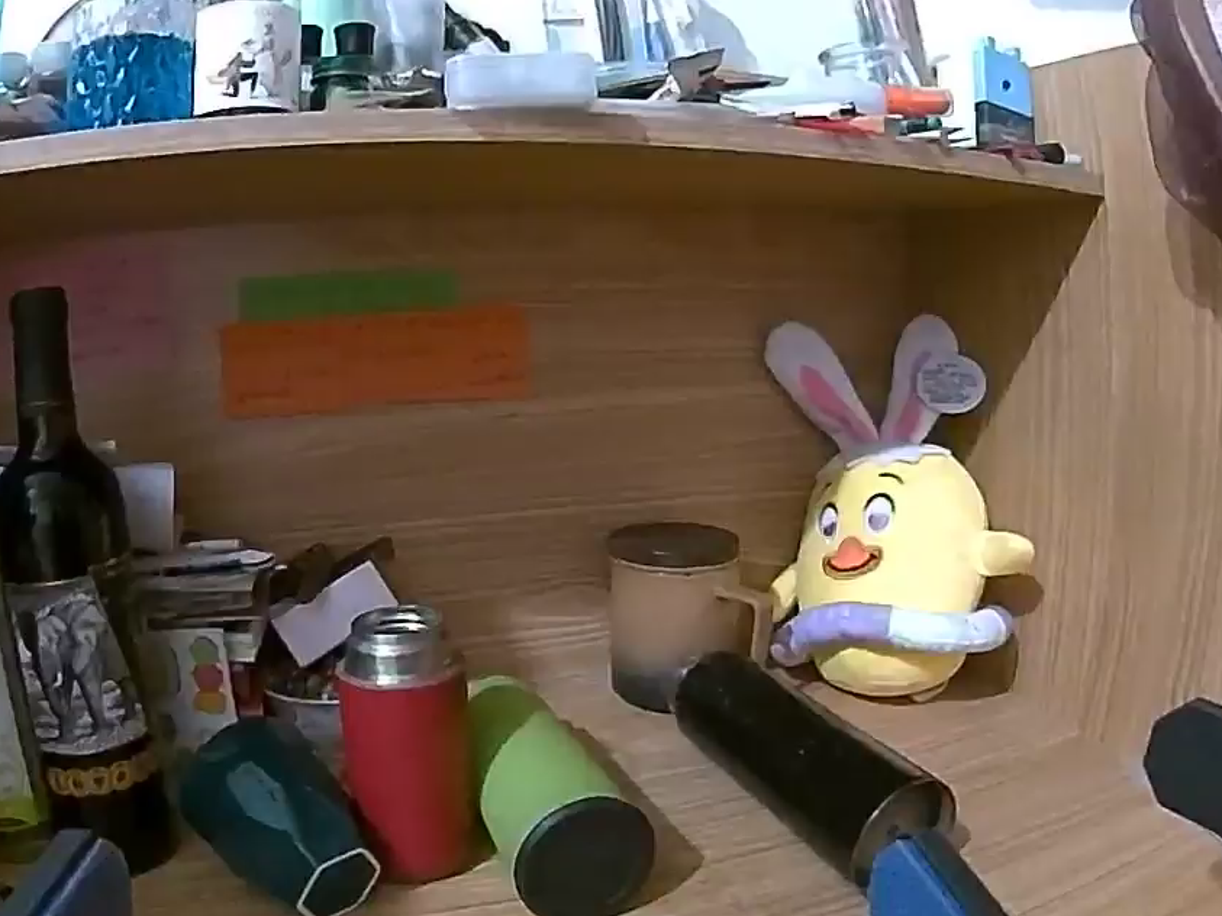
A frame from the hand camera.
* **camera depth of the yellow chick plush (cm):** 53.6
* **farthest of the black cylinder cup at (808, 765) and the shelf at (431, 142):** black cylinder cup
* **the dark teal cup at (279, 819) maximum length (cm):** 10.6
